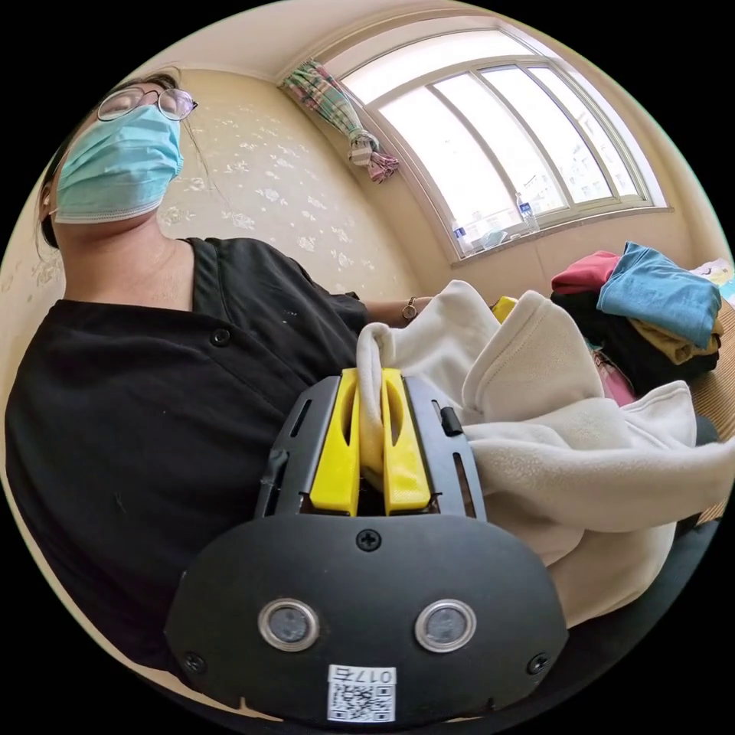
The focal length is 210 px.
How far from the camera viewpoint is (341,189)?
1.097 meters

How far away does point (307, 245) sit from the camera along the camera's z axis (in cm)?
79.4

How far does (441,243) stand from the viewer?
139.1cm

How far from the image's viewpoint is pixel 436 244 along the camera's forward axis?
1407 millimetres

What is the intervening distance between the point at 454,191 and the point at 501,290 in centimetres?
87.2

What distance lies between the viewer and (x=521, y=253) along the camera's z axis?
1156mm

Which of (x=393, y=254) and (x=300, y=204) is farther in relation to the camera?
(x=393, y=254)

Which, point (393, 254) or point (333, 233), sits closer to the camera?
point (333, 233)

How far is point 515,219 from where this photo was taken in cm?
113.7

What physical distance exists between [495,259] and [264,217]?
4.959 feet

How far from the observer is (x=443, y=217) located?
1312mm

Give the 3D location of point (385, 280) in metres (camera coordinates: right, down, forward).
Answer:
(0.120, -0.574, 1.228)

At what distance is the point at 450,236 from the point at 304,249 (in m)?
1.183

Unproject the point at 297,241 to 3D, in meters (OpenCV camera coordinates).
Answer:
(-0.279, -0.546, 0.754)

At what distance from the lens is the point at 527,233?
1.090 m

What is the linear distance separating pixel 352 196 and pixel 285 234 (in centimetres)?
84.1

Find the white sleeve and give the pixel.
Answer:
(566,459)

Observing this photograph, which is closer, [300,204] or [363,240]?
[300,204]
